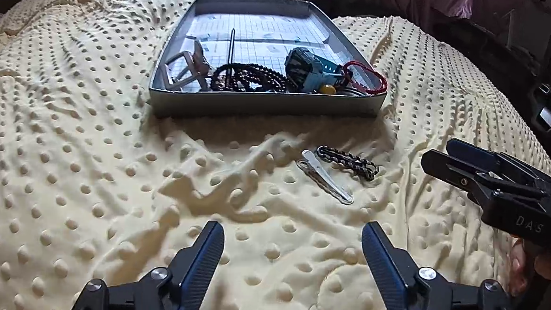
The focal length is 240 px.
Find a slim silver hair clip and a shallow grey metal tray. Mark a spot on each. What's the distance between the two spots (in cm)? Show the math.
Slim silver hair clip: at (324, 176), depth ≈ 19.5 cm
Shallow grey metal tray: at (265, 104), depth ≈ 21.7 cm
Difference in the image plane ≈ 8.1 cm
Depth difference = 21.7 − 19.5 = 2.2 cm
Straight-line distance = √(difference in the image plane² + depth difference²) = √(8.1² + 2.2²) = 8.4 cm
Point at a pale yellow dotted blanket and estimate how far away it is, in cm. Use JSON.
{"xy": [99, 164], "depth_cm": 13.8}
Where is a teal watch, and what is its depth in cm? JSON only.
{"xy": [309, 71], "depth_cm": 24.5}
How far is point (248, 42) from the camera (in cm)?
32.8
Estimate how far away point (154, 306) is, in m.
0.06
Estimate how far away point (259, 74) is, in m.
0.24
